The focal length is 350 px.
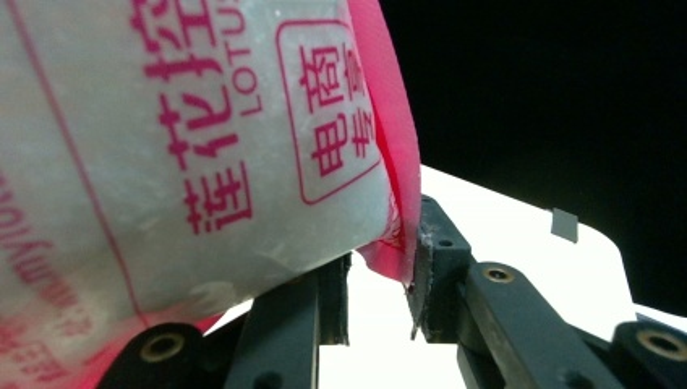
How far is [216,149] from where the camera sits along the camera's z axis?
49 millimetres

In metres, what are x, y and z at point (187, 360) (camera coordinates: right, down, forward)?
(-0.024, 0.025, 0.053)

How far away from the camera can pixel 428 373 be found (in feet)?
0.558

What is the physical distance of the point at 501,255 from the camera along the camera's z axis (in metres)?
0.245

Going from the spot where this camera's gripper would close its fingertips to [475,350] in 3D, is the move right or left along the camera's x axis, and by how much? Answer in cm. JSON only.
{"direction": "right", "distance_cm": 1.8}

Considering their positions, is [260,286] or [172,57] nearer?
[172,57]

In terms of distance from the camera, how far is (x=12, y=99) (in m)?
0.039

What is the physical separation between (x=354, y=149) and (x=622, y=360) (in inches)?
2.15

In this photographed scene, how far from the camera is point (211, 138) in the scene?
4.8 cm

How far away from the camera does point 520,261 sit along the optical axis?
0.241m

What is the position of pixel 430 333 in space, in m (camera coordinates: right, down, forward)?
(0.020, 0.032, 0.081)

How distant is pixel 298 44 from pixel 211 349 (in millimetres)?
51

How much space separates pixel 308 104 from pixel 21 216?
0.039 m

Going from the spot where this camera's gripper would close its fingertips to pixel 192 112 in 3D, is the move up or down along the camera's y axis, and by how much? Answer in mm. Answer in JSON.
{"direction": "up", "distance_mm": 18}

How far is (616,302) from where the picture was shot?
220 mm

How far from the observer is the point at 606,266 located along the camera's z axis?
24.6cm

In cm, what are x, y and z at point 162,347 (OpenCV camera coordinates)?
(-2.9, 2.5, 5.6)

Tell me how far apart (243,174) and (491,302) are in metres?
0.049

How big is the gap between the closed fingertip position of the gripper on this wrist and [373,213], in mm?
44

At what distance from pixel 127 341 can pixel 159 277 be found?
0.046ft

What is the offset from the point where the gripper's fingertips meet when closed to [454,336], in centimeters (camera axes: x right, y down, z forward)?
(1.6, 2.6, -3.2)

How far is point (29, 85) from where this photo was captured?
39mm

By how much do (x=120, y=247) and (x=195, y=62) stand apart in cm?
2.8

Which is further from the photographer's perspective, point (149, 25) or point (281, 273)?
point (281, 273)
